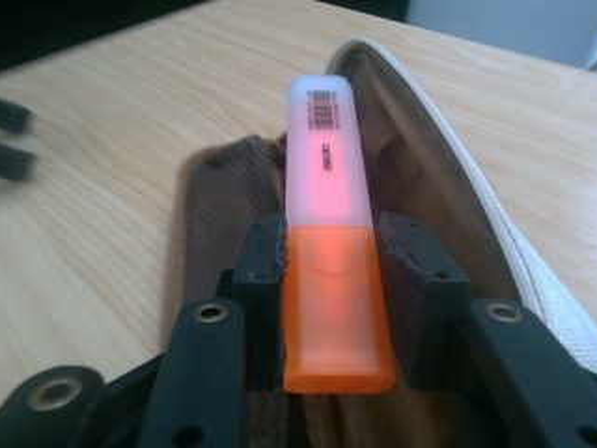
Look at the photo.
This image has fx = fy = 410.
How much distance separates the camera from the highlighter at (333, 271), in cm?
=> 9.3 cm.
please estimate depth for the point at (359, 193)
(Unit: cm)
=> 11.5 cm.
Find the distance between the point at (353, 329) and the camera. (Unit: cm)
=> 8.6 cm.
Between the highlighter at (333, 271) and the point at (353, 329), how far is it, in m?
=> 0.014 m.
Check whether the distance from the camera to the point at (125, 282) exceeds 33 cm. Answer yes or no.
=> No.
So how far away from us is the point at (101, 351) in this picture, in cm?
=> 20.4 cm.
